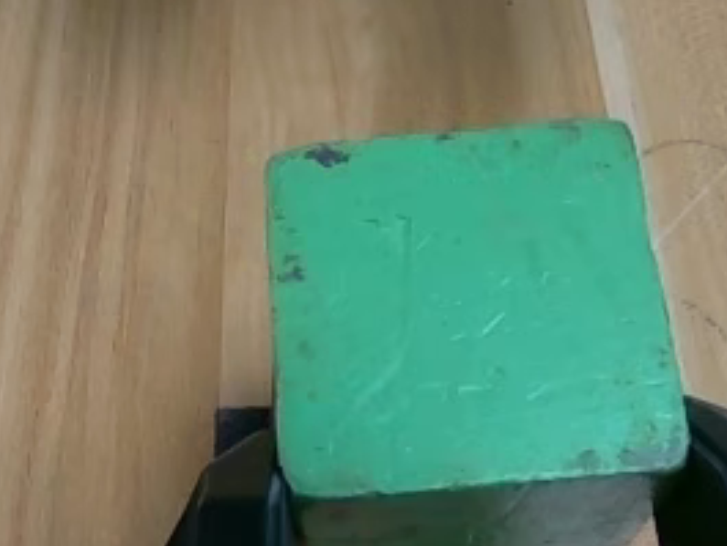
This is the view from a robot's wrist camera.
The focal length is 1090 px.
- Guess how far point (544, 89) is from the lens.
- 246 millimetres
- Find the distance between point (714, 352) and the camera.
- 210 millimetres
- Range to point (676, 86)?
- 246 millimetres
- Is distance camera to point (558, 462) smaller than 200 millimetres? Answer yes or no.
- yes
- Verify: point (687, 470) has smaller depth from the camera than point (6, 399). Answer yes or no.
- yes
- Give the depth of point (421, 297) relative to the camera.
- 119 millimetres
